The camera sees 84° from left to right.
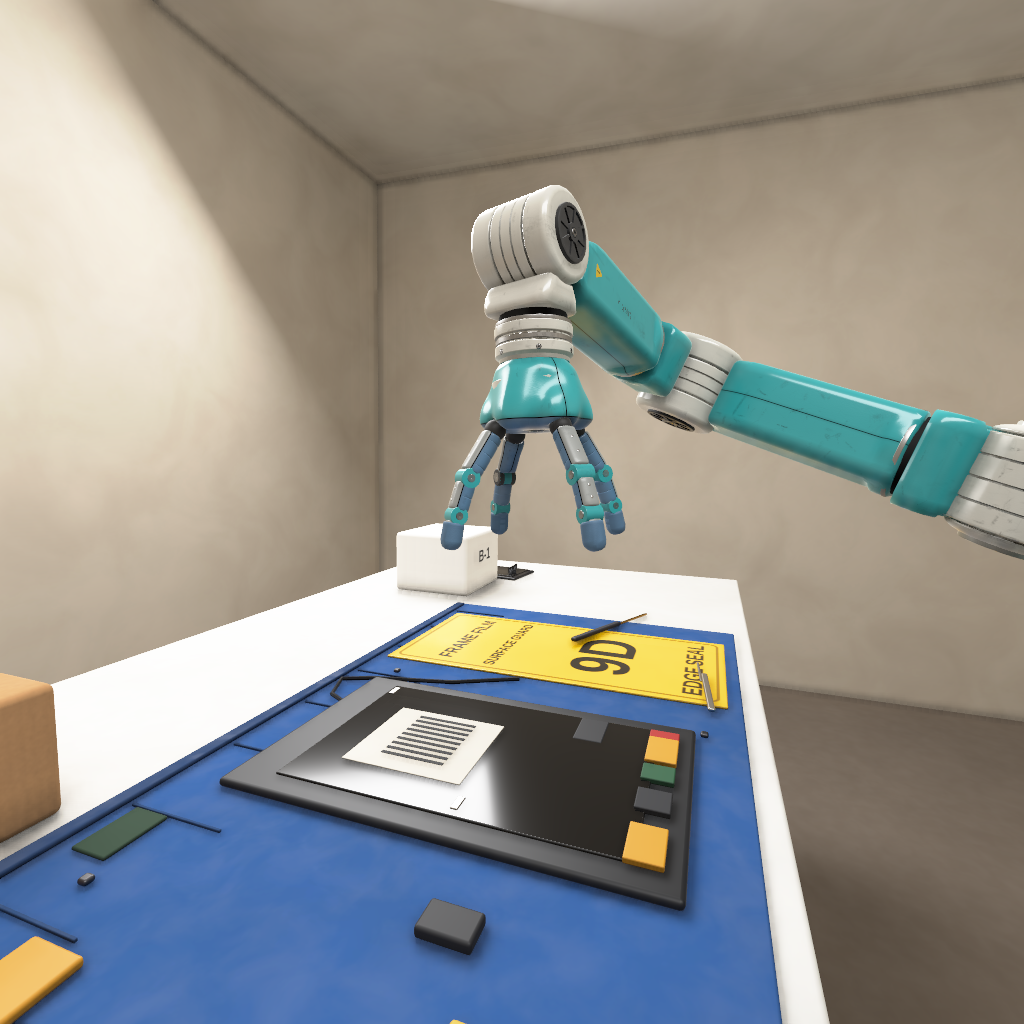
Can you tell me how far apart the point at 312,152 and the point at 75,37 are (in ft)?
3.570

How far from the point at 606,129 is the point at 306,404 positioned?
1.907 meters

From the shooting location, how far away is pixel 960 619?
2.433m

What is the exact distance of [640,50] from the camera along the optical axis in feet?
6.875

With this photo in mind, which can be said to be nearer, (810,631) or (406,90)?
(406,90)

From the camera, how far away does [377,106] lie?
8.076 ft

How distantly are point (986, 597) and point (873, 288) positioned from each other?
140.9 cm

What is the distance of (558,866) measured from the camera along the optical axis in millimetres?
460

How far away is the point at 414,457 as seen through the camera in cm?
325.0

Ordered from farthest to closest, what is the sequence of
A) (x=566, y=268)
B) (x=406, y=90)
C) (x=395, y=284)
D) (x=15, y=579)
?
(x=395, y=284) → (x=406, y=90) → (x=15, y=579) → (x=566, y=268)

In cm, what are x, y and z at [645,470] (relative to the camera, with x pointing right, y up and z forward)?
(67.0, 20.8, 282.1)

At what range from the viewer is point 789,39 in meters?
2.028

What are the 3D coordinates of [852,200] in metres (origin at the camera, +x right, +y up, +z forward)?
(1.472, 1.346, 2.428)

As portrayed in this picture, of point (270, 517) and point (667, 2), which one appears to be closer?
point (667, 2)

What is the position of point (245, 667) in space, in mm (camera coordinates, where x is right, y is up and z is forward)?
(-432, -252, 911)

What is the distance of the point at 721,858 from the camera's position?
1.595ft

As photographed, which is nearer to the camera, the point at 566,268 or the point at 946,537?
the point at 566,268

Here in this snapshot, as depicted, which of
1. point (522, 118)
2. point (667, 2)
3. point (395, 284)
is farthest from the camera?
point (395, 284)

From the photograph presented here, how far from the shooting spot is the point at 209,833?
0.507 metres

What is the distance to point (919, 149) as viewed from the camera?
2.335m

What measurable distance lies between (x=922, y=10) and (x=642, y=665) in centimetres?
245.7

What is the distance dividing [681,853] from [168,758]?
0.559m

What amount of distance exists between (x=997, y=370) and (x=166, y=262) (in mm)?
3257
